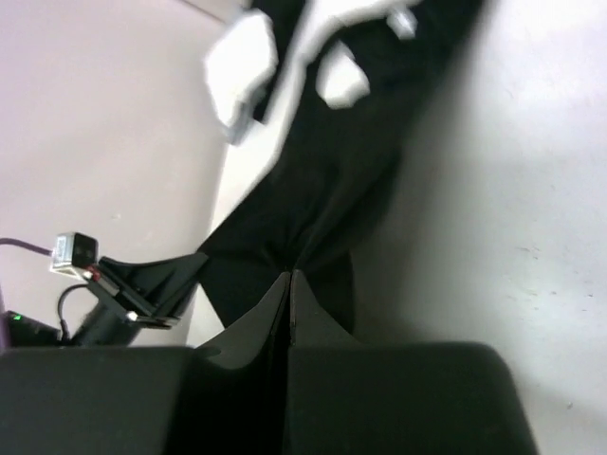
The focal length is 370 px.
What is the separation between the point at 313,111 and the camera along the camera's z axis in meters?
0.466

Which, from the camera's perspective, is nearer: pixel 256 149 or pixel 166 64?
pixel 256 149

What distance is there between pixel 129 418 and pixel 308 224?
13.80 inches

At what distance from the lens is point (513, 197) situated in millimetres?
257

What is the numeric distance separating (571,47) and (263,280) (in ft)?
1.007

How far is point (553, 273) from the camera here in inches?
8.97

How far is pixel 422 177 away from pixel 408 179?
0.052 feet

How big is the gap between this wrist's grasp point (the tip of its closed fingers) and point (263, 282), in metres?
0.232

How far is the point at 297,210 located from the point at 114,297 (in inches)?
8.31

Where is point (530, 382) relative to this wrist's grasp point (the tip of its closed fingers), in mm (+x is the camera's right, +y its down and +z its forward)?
(144, 74, 78)

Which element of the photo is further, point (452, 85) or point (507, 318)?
point (452, 85)

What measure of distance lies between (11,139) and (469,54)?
0.704m

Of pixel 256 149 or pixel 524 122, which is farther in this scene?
pixel 256 149

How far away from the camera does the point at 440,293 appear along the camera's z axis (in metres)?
0.291

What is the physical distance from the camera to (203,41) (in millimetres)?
793

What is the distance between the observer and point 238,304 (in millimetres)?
380

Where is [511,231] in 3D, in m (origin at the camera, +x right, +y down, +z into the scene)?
(0.142, 0.001, 0.254)

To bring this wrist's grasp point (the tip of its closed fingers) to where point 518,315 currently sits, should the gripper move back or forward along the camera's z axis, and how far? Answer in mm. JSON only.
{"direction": "forward", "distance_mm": 91}

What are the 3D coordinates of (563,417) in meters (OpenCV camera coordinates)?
(0.148, 0.107, 0.211)

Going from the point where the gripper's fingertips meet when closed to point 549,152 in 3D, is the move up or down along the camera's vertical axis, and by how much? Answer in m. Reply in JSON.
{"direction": "up", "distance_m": 0.071}

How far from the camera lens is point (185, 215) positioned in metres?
0.800

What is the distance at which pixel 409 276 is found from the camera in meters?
0.319

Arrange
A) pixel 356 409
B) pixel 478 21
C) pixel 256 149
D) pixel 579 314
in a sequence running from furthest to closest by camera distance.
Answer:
pixel 256 149 → pixel 478 21 → pixel 579 314 → pixel 356 409

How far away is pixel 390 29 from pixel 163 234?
0.588 m

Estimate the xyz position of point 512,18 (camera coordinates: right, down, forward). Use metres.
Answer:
(0.158, -0.162, 0.281)

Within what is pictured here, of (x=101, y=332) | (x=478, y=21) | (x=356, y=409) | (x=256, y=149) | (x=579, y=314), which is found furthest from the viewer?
(x=256, y=149)

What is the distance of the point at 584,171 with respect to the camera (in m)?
0.224
